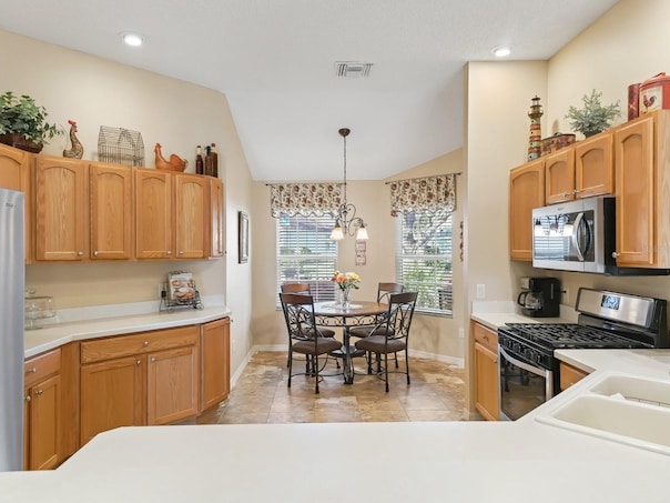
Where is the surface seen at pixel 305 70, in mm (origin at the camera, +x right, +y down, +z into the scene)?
(-249, -1521, 3351)

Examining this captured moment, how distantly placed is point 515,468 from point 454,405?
3043 mm

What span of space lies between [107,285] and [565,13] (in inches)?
152

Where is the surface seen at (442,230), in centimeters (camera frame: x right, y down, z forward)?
(140, -28, 528)

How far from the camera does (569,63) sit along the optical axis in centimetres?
298

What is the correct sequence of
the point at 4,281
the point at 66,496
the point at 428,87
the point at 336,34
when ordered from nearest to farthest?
1. the point at 66,496
2. the point at 4,281
3. the point at 336,34
4. the point at 428,87

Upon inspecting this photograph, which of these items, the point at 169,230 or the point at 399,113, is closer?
the point at 169,230

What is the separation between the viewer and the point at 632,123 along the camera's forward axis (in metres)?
2.03

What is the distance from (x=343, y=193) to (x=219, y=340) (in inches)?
122

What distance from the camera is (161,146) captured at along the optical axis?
3.51 metres

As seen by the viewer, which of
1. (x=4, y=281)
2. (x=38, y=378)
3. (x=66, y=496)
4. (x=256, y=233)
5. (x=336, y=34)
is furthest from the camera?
(x=256, y=233)

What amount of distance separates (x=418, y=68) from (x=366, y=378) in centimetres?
320

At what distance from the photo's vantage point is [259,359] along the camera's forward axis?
208 inches

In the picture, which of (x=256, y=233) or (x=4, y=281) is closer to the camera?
(x=4, y=281)

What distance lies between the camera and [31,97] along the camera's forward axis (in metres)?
2.91

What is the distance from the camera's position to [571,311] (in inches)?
116

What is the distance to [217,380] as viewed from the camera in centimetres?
337

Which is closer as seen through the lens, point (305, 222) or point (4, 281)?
point (4, 281)

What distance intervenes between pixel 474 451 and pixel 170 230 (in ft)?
9.51

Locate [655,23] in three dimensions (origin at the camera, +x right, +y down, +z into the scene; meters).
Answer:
(1.79, -1.27, 2.26)

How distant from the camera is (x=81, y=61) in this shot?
3087 millimetres

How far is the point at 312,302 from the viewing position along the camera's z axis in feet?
13.3

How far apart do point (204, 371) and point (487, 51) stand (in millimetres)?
3327
